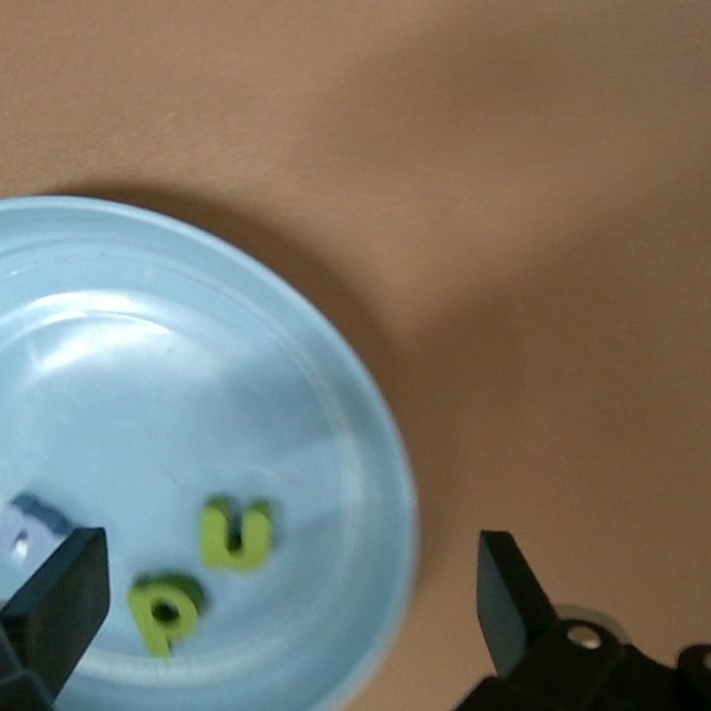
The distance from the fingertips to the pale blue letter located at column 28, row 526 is 10.8 centimeters.
